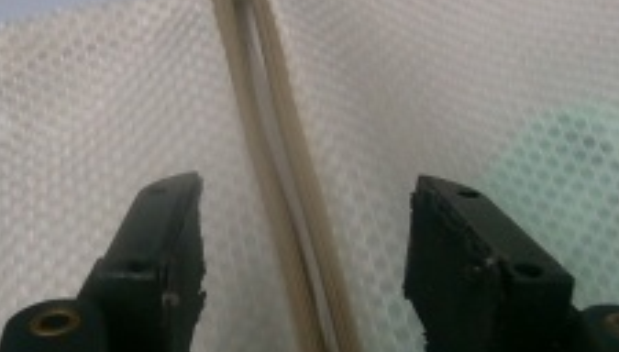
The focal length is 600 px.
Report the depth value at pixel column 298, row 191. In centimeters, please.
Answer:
about 15.3 centimeters
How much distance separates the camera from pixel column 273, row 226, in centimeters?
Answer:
about 14.8 centimeters
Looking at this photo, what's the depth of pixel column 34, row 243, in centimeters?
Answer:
about 14.2 centimeters
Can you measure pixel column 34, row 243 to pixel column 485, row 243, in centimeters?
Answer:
about 11.0 centimeters
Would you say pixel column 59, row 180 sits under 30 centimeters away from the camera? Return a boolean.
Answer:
true
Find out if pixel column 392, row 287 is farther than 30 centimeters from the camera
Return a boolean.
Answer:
false
